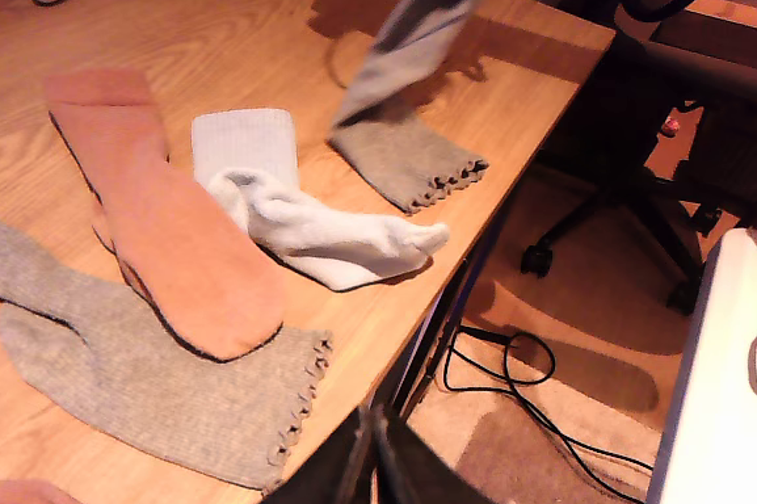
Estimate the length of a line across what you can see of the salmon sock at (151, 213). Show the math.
Real span: about 5.5 cm
Edges: (112, 241), (196, 182)
Apparent span = sqrt((196 - 112)^2 + (241 - 182)^2) = 103 px
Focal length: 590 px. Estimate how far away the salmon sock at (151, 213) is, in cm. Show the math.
Distance from the camera = focal length * real span / apparent span = 590 * 5.5 / 103 = 31.5 cm
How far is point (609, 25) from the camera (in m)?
1.291
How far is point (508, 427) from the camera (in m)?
1.168
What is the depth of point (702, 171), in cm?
172.8
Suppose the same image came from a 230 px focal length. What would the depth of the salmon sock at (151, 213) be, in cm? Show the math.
Distance from the camera = focal length * real span / apparent span = 230 * 5.5 / 103 = 12.3 cm
